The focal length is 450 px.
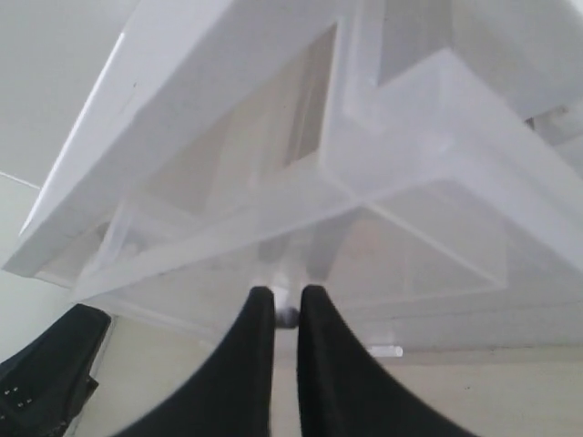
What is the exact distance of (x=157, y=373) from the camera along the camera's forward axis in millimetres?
597

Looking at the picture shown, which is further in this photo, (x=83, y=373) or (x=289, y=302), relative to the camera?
(x=83, y=373)

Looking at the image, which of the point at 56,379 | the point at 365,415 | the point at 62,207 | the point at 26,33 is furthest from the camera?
the point at 26,33

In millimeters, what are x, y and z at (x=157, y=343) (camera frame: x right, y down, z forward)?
(-189, 206, 641)

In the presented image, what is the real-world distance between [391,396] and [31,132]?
2.173ft

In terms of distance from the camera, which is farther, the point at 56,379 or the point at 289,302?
the point at 56,379

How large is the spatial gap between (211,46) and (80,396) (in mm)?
297

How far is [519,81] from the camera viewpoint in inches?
4.48

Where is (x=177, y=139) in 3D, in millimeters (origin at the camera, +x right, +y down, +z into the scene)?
(-34, -18, 136)

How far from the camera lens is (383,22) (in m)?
0.094

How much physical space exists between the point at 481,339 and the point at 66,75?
18.71 inches

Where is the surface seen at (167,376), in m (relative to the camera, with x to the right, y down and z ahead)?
(-0.156, 0.224, 0.570)

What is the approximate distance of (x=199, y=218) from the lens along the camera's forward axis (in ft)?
0.705

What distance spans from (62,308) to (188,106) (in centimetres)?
75.0

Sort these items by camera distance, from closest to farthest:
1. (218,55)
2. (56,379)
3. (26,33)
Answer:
(218,55) < (56,379) < (26,33)

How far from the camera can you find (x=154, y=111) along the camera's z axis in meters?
0.126

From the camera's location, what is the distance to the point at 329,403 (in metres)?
0.068

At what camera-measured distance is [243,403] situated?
0.067 metres

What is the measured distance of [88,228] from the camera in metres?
0.218

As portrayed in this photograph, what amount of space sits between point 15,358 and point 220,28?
0.870 feet

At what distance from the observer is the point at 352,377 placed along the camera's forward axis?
0.076 m

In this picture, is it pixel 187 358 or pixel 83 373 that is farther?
pixel 187 358

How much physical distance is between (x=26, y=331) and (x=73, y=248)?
1.768 ft
